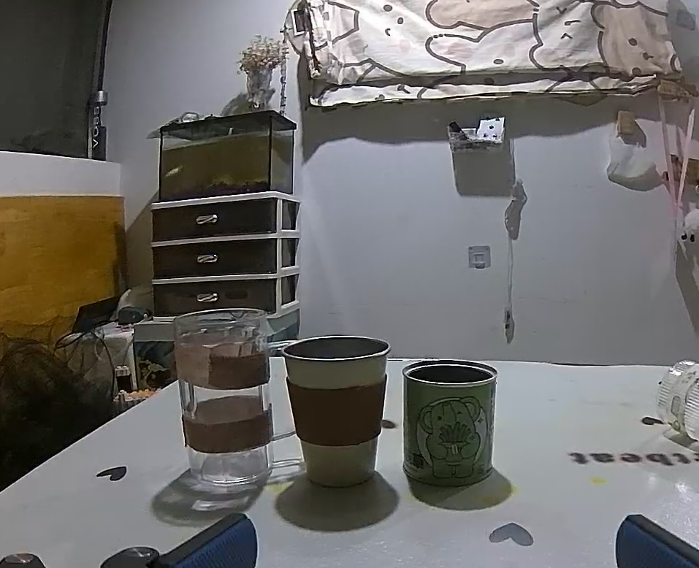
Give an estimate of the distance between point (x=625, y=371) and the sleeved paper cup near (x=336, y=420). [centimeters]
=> ~50 centimeters
